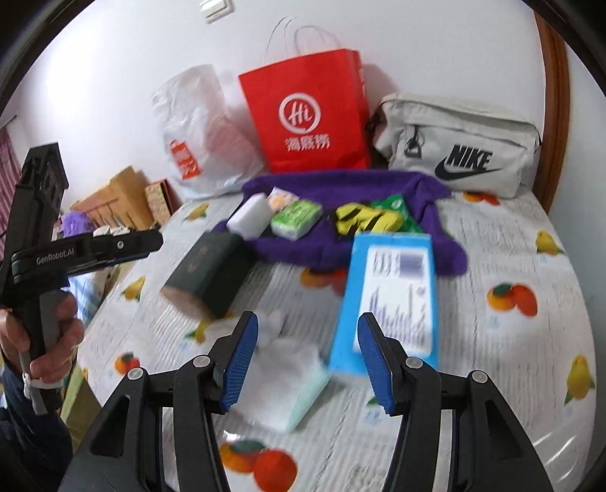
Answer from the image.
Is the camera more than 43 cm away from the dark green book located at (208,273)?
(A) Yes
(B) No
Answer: B
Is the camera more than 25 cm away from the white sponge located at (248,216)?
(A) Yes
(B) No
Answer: A
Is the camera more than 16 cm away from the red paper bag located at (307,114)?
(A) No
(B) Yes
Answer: B
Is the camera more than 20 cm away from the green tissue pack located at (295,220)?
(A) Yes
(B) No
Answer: A
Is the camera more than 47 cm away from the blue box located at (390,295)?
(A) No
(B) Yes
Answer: A
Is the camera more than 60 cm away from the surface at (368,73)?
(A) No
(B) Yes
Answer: A
